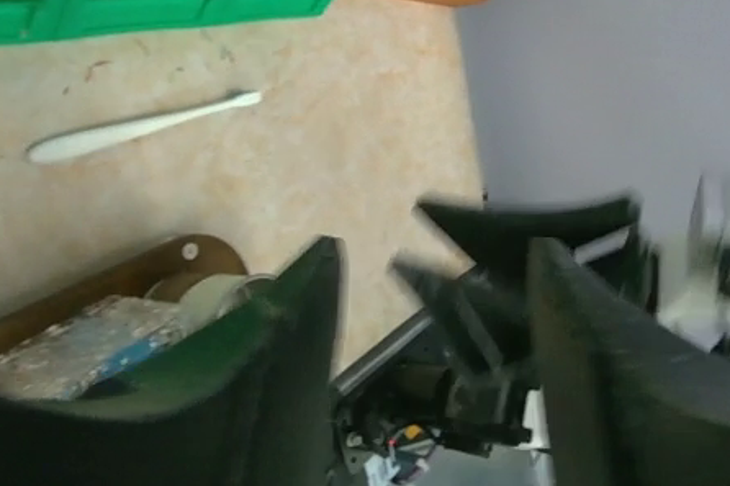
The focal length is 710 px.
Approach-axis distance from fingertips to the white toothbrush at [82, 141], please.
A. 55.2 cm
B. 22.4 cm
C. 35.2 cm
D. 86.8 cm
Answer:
B
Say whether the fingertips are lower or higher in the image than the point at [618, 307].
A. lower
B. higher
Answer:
B
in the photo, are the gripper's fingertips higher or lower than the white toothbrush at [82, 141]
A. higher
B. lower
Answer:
B
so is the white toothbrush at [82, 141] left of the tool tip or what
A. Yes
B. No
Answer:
A
